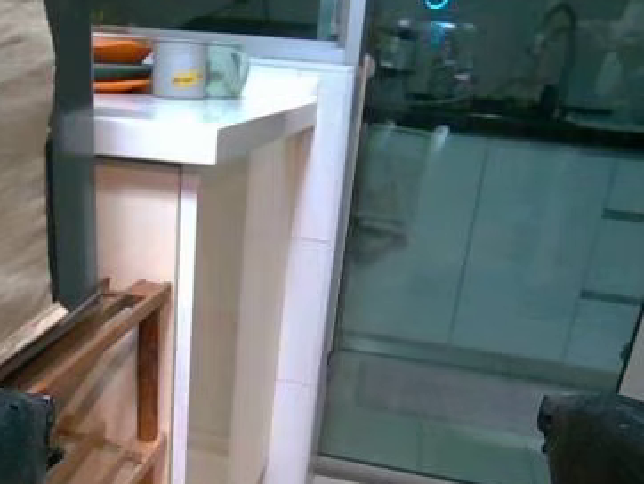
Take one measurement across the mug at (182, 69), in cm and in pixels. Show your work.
Real size ≈ 7.0 cm
Opposite edges: (154, 67), (205, 71)
Size in the image = √((205 - 154)² + (71 - 67)²) = 51 px
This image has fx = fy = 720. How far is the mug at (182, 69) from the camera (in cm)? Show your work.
Distance from the camera = focal length × real size / size in the image = 720 × 7.0 / 51 = 98.8 cm
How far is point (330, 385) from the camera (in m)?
1.390
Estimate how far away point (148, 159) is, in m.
0.707
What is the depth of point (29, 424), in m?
0.089
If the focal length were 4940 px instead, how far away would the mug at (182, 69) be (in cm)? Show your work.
Distance from the camera = focal length × real size / size in the image = 4940 × 7.0 / 51 = 678.0 cm
